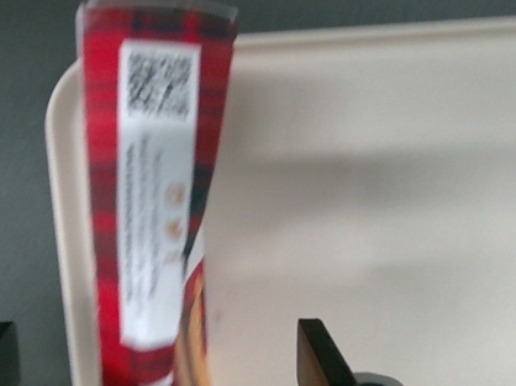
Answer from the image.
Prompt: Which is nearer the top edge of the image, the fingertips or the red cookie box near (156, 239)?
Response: The red cookie box near (156, 239) is nearer the top of the image than the fingertips.

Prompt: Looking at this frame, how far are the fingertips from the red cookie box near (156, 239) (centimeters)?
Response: About 5.9 cm from the red cookie box near (156, 239).

